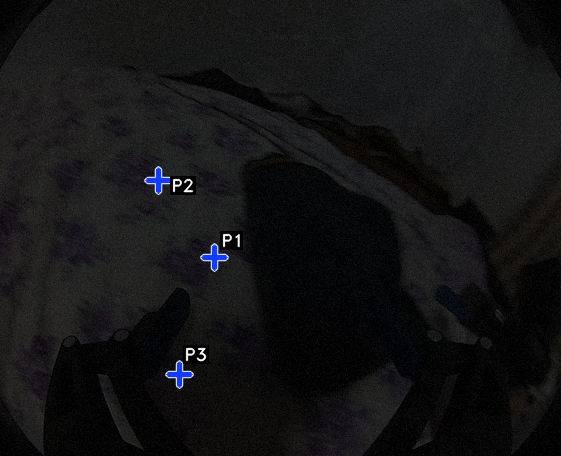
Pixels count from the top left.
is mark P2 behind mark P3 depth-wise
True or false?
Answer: True.
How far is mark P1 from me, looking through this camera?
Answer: Depth: 16.9 centimetres.
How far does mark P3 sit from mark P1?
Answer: 9.6 centimetres or so.
